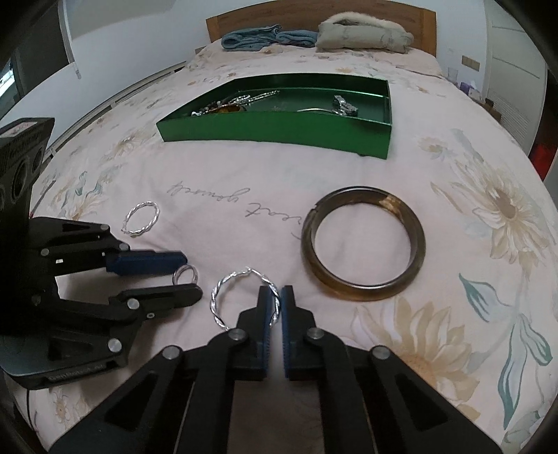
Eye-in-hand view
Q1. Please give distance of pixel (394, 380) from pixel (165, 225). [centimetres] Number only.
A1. 16.7

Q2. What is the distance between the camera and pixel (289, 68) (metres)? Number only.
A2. 0.508

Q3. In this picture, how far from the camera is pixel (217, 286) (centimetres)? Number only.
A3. 11.2

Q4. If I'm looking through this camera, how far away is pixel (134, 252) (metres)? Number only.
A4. 0.116

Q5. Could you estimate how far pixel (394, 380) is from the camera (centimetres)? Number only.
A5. 4.9

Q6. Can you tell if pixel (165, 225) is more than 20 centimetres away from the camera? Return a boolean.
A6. False

